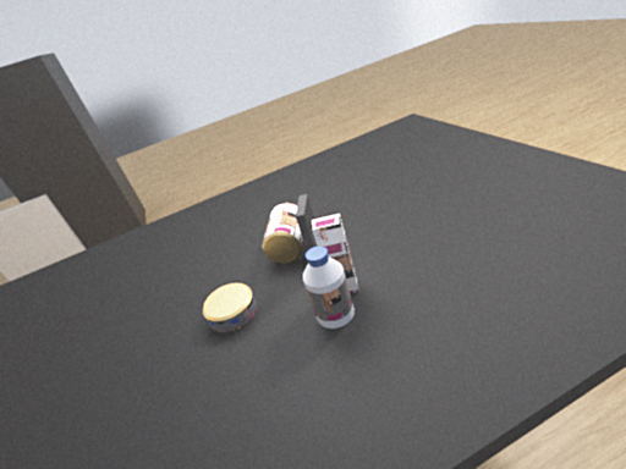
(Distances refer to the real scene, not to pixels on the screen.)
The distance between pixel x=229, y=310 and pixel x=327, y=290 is 0.178 m.
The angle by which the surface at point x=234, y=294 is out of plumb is 90°.
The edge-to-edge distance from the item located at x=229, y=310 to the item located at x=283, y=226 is 0.081 m.
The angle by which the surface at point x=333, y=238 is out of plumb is 0°.
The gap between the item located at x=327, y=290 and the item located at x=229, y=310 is 0.108 m.
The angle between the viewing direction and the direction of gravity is 57°.
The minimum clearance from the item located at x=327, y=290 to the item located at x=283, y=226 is 0.127 m.
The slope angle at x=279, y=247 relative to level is 90°.
